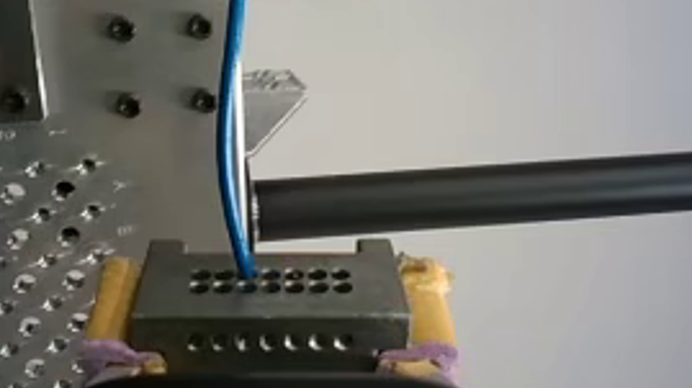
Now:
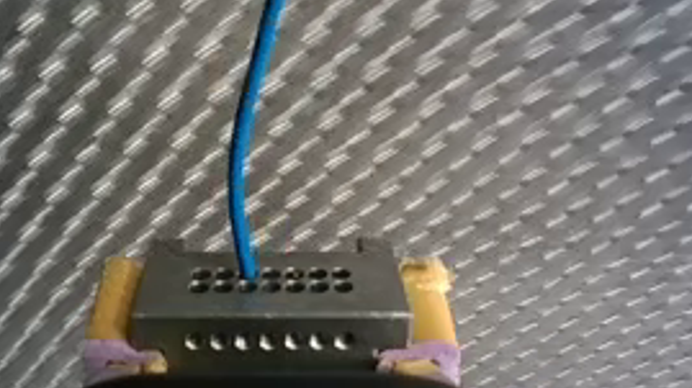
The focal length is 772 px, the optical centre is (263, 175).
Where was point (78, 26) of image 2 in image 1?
out of view
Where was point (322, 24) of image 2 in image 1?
out of view
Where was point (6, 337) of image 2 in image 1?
out of view
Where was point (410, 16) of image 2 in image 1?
out of view
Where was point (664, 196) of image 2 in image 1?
out of view
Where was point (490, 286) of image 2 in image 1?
out of view
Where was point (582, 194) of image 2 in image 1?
out of view
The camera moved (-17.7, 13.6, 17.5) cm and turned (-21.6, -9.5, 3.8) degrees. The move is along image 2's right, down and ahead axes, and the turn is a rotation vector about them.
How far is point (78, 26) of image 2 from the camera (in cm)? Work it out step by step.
Same point in image 1: out of view, so can't triangulate
Depth by eye ≈ 27.8 cm
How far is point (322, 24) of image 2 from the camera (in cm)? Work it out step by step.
Same point in image 1: out of view, so can't triangulate
Depth by eye ≈ 27.9 cm
